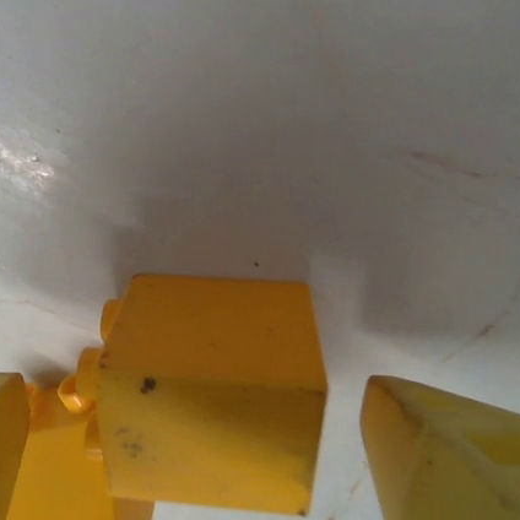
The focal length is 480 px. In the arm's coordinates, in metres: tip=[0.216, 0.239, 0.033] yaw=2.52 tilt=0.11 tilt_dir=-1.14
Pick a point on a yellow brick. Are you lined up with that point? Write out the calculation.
Yellow brick: at (211, 379)
Spot straight below the gripper: (195, 397)
Error right in the image: about 0.004 m
Error up in the image: about 0.015 m
Image right, in the arm's axes = (cos(yaw), sin(yaw)) = (cos(2.52), sin(2.52)) = (-0.813, 0.582)
Image up, in the arm's axes = (-sin(yaw), cos(yaw)) = (-0.582, -0.813)
Move = error right * image right + error up * image up = 0.004 * (-0.813, 0.582) + 0.015 * (-0.582, -0.813) = (-0.012, -0.010) m
New position = tip + move = (0.216, 0.239) + (-0.012, -0.010) = (0.204, 0.229) m
Distance to move = sqrt((-0.012)^2 + (-0.010)^2) = 0.016 m
Lined up (within 0.02 m)? 0.016 < 0.02, so yes
